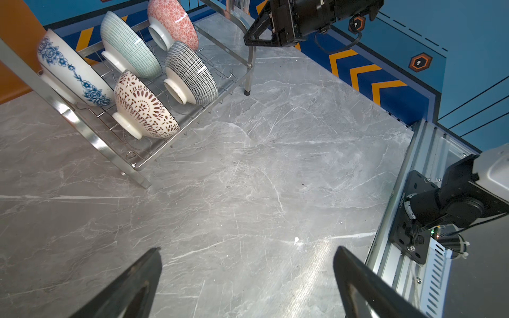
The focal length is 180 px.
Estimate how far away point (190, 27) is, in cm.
36.4
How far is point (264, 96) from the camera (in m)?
0.476
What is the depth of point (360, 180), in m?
0.412
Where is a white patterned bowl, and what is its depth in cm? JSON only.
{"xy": [142, 114], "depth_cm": 25.5}
